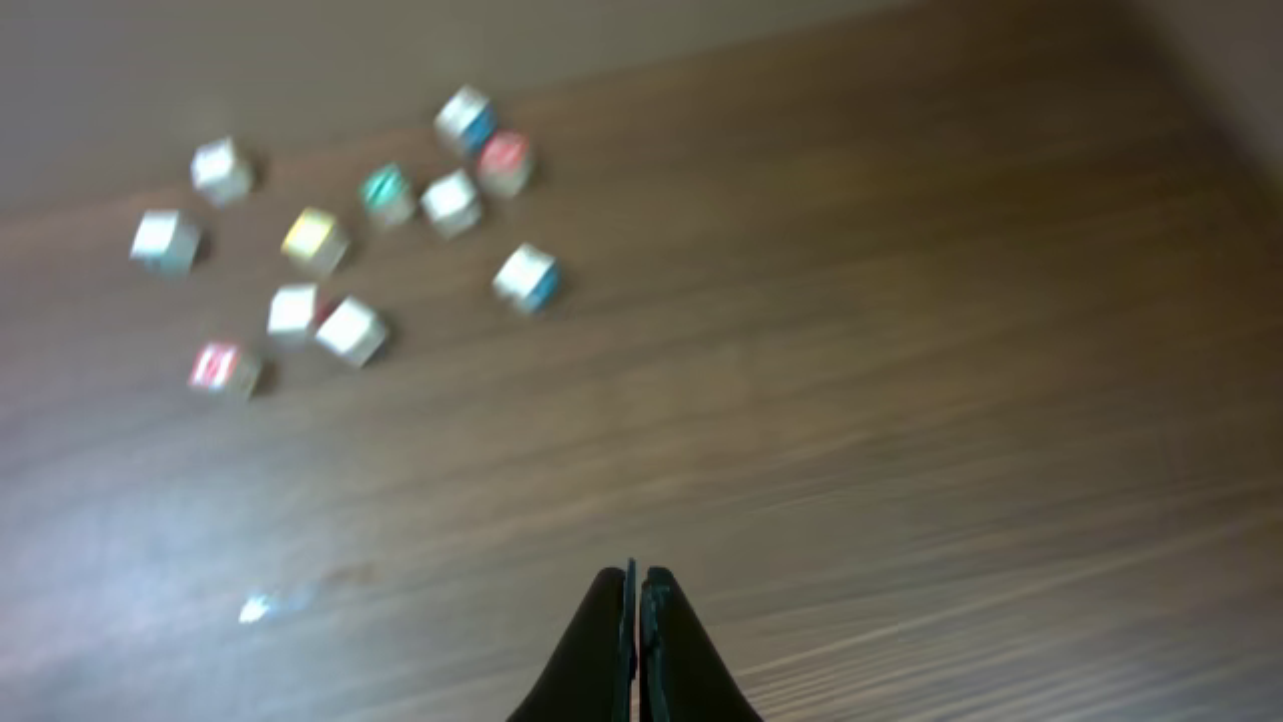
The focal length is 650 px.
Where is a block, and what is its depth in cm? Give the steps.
Location: (221, 163)
Opposite edges: (199, 192), (241, 155)
Apparent size = √((241 − 199)² + (192 − 155)²) = 56 px
Physical size ≈ 4.7 cm
Distance = focal length × physical size ÷ apparent size = 650 × 4.7 ÷ 56 = 54.6 cm
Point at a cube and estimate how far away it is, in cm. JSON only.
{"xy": [167, 239], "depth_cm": 51.4}
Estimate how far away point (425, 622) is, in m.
0.429
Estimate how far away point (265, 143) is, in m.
0.566
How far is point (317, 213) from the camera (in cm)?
55.7
